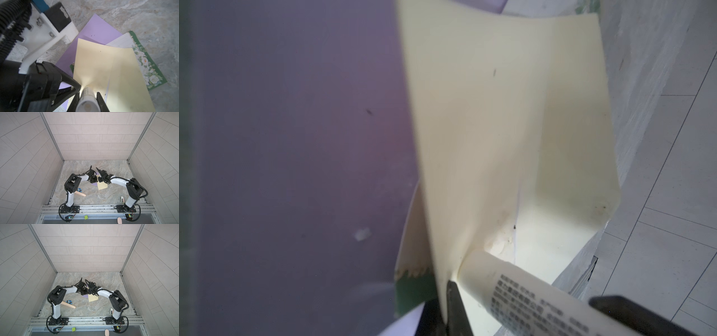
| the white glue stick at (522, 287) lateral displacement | right: 3.7 centimetres |
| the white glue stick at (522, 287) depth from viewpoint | 8.0 centimetres |
